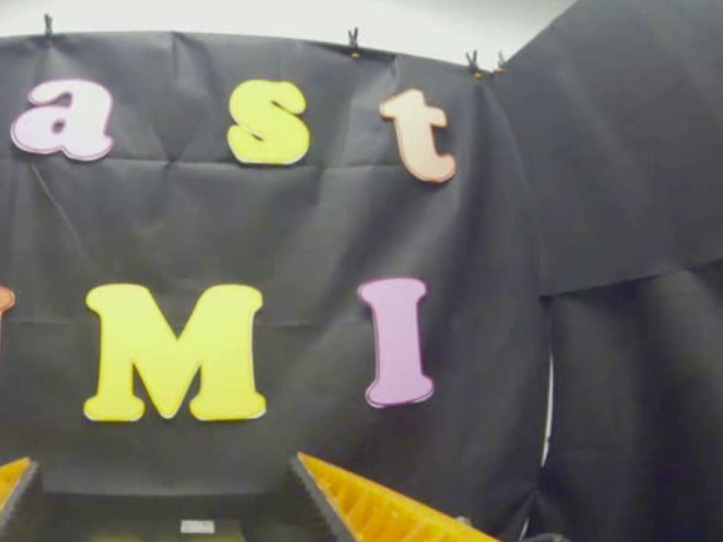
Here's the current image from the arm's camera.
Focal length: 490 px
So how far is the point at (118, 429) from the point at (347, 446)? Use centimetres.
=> 45.5 centimetres
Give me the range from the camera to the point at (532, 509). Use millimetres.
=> 1101 millimetres
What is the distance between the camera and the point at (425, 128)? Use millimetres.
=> 1225 millimetres
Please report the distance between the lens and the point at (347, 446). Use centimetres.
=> 93.3 centimetres
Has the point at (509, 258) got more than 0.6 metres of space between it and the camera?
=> yes
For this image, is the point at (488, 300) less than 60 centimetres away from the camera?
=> no
